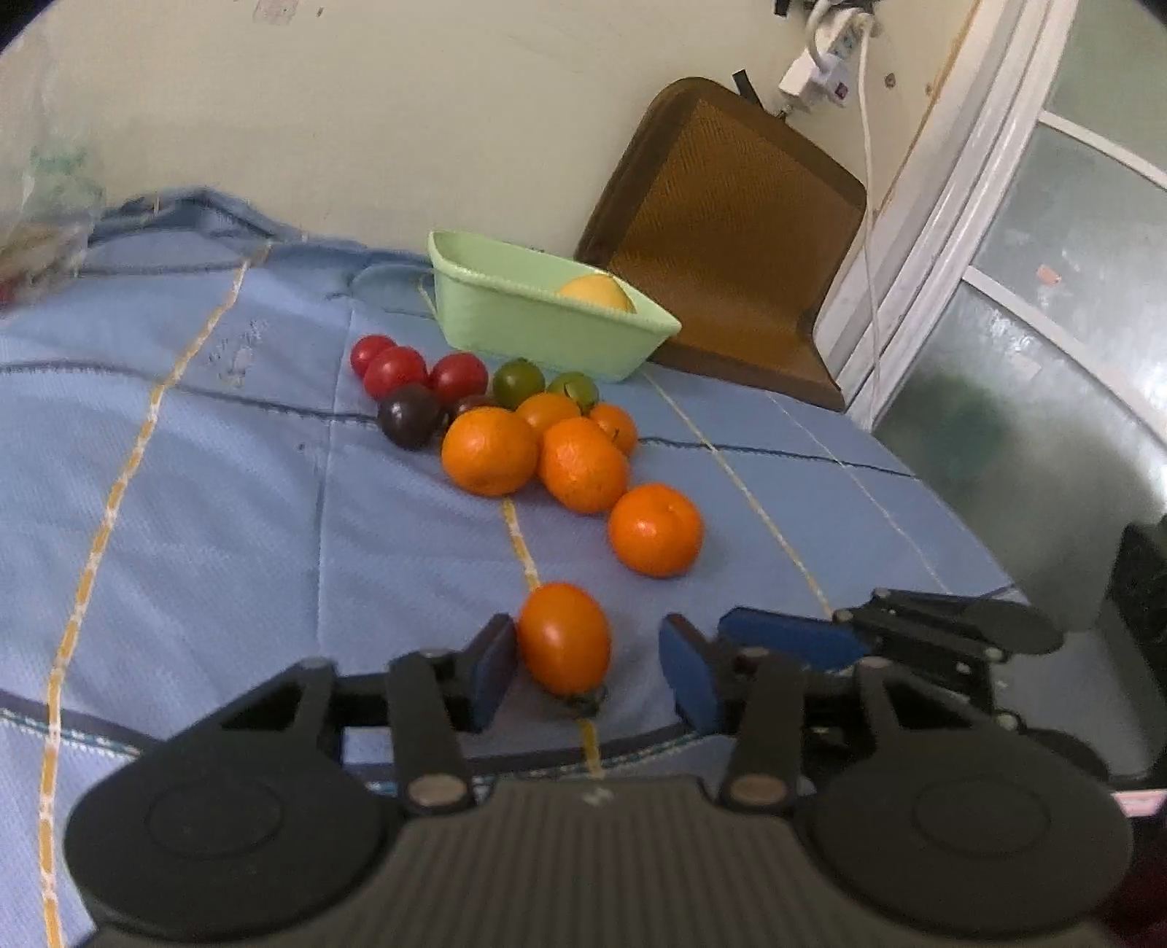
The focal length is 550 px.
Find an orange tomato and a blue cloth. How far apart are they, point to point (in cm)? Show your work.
Orange tomato: at (563, 639), depth ≈ 14.4 cm
Blue cloth: at (218, 510), depth ≈ 15.2 cm
Offset in the image plane ≈ 12.4 cm
Depth offset = 15.2 − 14.4 = 0.8 cm
Straight-line distance = √(offset in the image plane² + depth offset²) = √(12.4² + 0.8²) = 12.4 cm
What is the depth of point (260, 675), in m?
0.12
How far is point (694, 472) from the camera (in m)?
0.30
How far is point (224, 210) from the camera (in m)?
0.32
